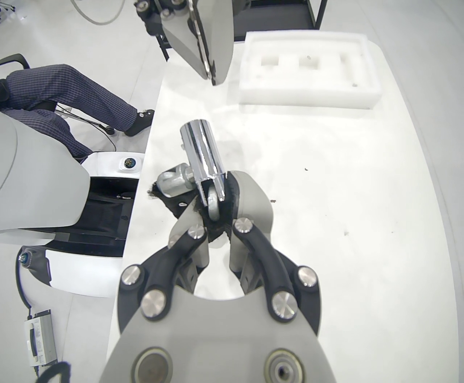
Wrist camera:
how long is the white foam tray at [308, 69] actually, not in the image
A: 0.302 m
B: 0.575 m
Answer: A: 0.302 m
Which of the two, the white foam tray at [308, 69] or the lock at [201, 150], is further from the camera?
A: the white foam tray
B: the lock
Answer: A: the white foam tray
